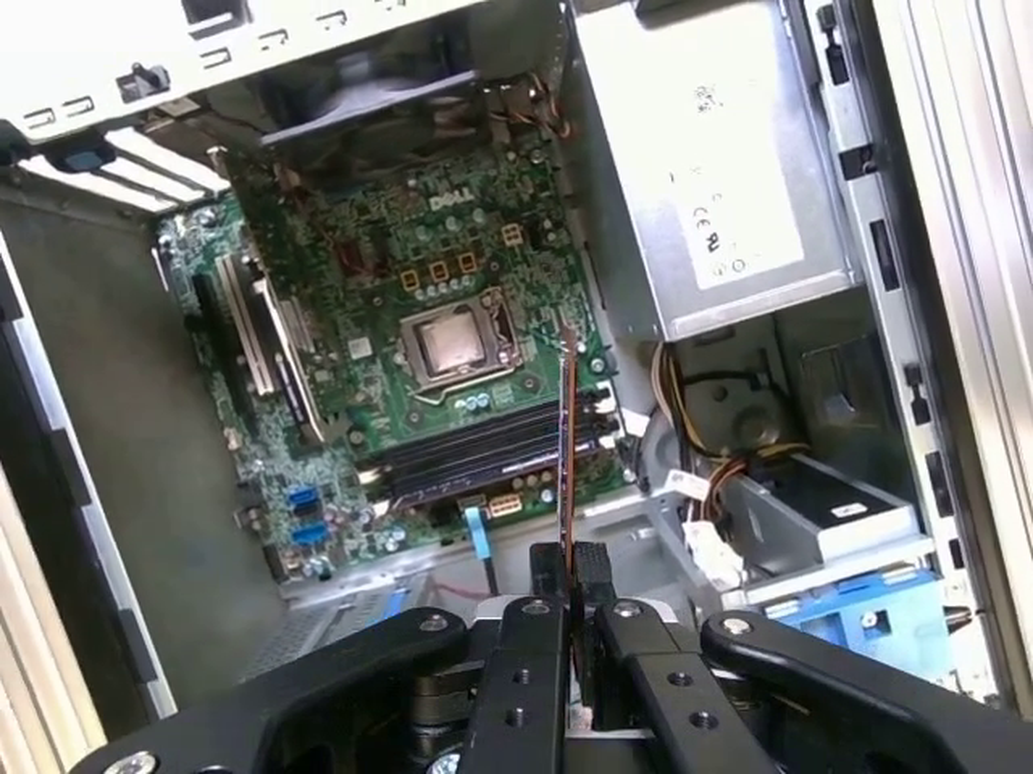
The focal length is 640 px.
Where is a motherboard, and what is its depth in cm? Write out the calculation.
Position in the image: (378, 323)
Endpoints: (209, 384), (585, 280)
Size in pixels = √((585 - 209)² + (384 - 280)²) = 390 px
Real size ≈ 24.4 cm
Depth = focal length × real size / size in pixels = 640 × 24.4 / 390 = 40.0 cm
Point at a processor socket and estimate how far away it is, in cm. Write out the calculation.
Position in the image: (460, 342)
Endpoints: (409, 359), (510, 326)
Size in pixels = √((510 - 409)² + (359 - 326)²) = 106 px
Real size ≈ 6.5 cm
Depth = focal length × real size / size in pixels = 640 × 6.5 / 106 = 39.2 cm
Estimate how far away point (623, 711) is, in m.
0.104
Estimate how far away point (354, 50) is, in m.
0.239
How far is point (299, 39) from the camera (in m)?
0.228
